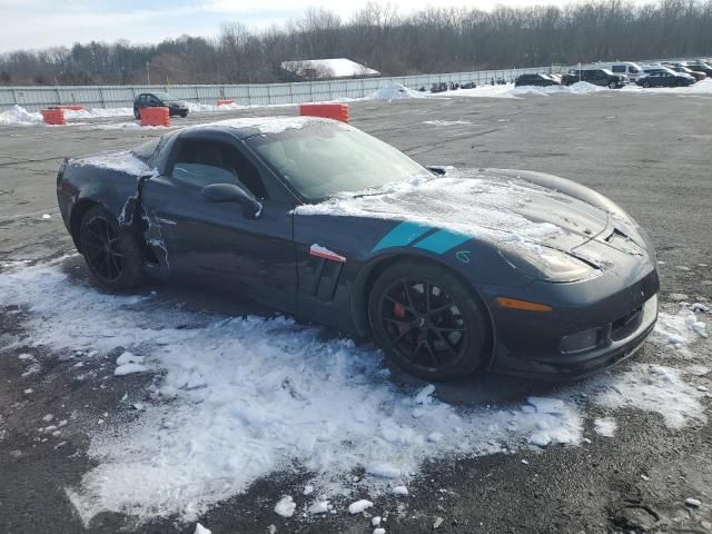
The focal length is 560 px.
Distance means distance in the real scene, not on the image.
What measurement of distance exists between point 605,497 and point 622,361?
0.93 meters

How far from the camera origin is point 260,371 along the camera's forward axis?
10.7 feet

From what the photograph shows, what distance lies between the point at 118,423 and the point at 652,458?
2533mm

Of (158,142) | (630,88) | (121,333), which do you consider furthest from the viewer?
(630,88)

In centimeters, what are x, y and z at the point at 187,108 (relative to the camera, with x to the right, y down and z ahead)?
(-876, -824, 2922)

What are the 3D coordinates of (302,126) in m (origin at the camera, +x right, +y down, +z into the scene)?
(-0.40, -1.06, 4.22)

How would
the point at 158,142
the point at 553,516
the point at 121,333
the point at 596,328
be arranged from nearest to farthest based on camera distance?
the point at 553,516 → the point at 596,328 → the point at 121,333 → the point at 158,142

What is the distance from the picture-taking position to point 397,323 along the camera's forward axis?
310 cm

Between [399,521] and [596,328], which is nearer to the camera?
[399,521]

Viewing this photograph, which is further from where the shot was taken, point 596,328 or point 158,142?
point 158,142

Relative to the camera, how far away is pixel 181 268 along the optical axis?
409 centimetres

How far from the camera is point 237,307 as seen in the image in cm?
421

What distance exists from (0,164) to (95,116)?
2051cm

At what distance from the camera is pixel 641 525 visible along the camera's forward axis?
6.77 ft

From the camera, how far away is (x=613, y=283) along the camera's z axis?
2.82 metres

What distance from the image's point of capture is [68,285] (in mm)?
4875

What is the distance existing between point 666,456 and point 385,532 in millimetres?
1282

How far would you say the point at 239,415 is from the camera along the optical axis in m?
2.84

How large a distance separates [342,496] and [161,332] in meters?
2.08

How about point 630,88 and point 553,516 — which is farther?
point 630,88

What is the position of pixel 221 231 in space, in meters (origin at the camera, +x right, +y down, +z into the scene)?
(-0.90, -0.23, 3.75)

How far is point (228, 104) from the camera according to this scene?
37.9 m

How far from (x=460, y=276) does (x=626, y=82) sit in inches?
1971
